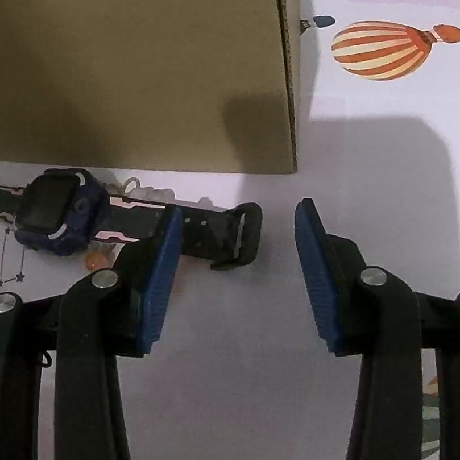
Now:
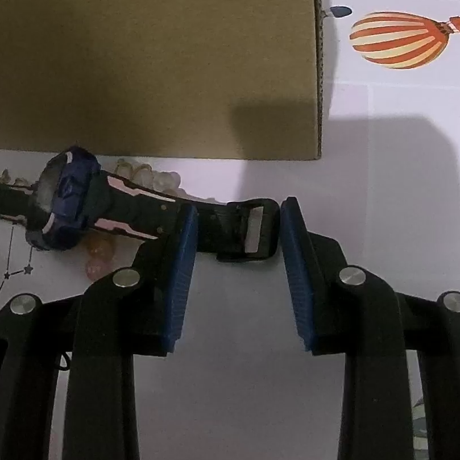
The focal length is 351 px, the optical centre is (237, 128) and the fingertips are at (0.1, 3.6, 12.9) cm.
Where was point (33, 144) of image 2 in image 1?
[25, 157]
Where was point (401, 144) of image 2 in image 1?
[379, 157]
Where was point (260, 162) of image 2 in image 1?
[240, 175]
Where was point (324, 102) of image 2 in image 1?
[299, 117]
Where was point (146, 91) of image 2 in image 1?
[126, 108]
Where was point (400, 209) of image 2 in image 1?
[376, 223]
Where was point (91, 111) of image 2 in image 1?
[76, 126]
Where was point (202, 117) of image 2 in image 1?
[181, 132]
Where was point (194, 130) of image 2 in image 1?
[174, 145]
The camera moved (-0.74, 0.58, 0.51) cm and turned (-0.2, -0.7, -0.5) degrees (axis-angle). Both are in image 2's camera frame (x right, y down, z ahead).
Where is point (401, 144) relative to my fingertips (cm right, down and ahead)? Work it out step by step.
Same point in image 1: (379, 157)
Lens distortion: too large to triangulate
Depth by eye: about 14.4 cm
Right of the camera: about 7.3 cm
Down from the camera: about 0.7 cm
Offset = (right, down, depth) - fingertips = (7.3, 0.7, 14.4) - (0.1, 3.6, 12.9) = (7.2, -2.9, 1.5) cm
Between the fingers? no
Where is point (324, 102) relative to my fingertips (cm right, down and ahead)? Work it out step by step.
Same point in image 1: (299, 117)
Lens distortion: too large to triangulate
Depth by eye: about 16.7 cm
Right of the camera = (x - centre x) * depth / focal length = (324 - 237) * 16.7 / 351 = 4.1 cm
Down from the camera = (y - centre y) * depth / focal length = (102 - 128) * 16.7 / 351 = -1.2 cm
Offset = (right, down, depth) - fingertips = (4.1, -1.2, 16.7) - (0.1, 3.6, 12.9) = (4.0, -4.8, 3.8) cm
Between the fingers? no
